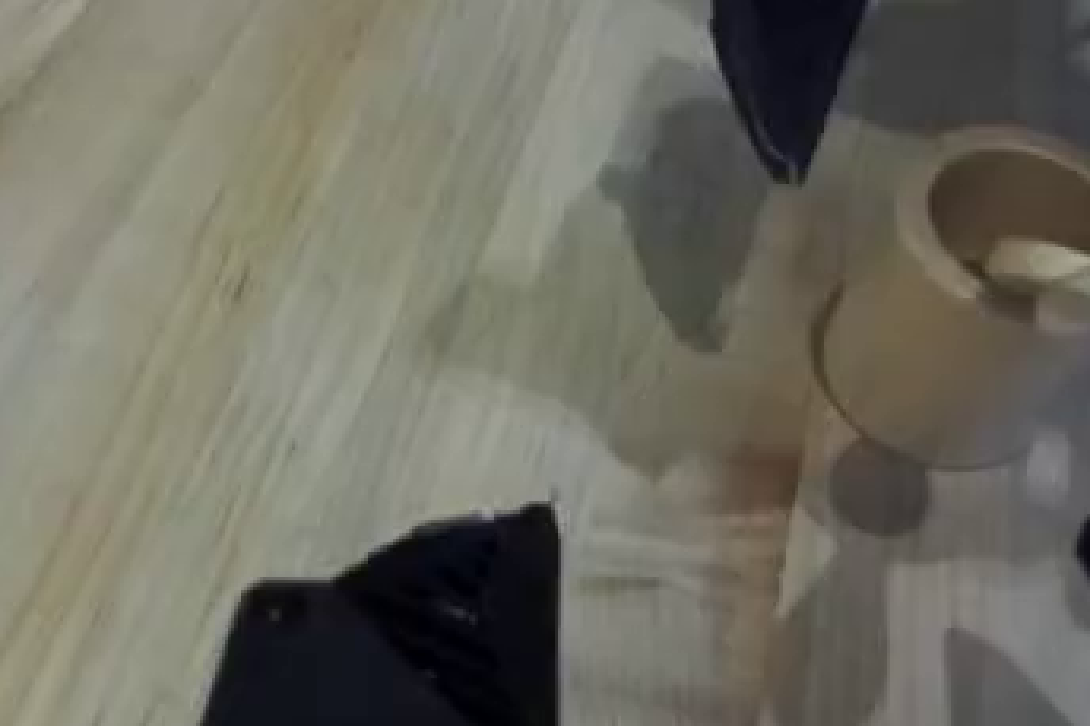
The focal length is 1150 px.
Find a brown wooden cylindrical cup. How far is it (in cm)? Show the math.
Location: (945, 359)
Edge pixels: (866, 435), (1084, 164)
Apparent size = sqrt((1084 - 866)^2 + (435 - 164)^2) = 348 px
True size: about 7.8 cm
Depth = focal length * true size / apparent size = 1150 * 7.8 / 348 = 25.8 cm
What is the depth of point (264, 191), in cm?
30.9
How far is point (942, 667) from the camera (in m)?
0.256
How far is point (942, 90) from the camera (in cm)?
35.3
